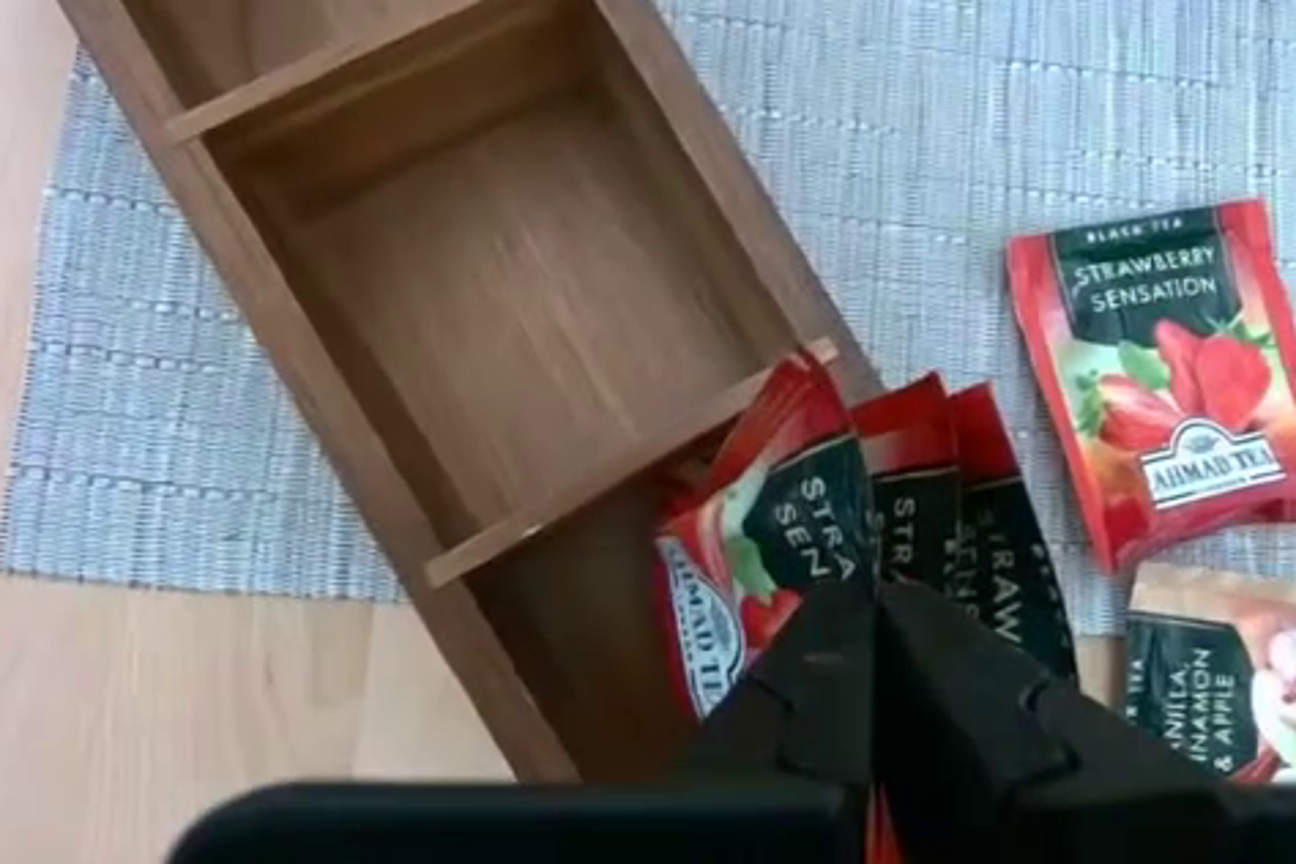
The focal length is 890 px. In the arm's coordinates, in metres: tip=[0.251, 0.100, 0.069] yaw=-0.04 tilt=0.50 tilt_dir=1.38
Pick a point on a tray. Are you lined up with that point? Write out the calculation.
Tray: at (452, 255)
Spot straight below the gripper: (799, 587)
Gap right in the image ≈ -0.072 m
Gap up in the image ≈ 0.066 m
Image right, in the arm's axes = (cos(yaw), sin(yaw)) = (cos(-0.04), sin(-0.04)) = (0.999, -0.040)
Image up, in the arm's axes = (-sin(yaw), cos(yaw)) = (0.040, 0.999)
Move = gap right · image right + gap up · image up = -0.072 · (0.999, -0.040) + 0.066 · (0.040, 0.999) = (-0.069, 0.069) m
Target = tip + move = (0.251, 0.100) + (-0.069, 0.069) = (0.182, 0.169) m
Length of the move = √((-0.069)² + 0.069²) = 0.098 m
Lined up (within 0.02 m)? 0.098 ≥ 0.02, so no
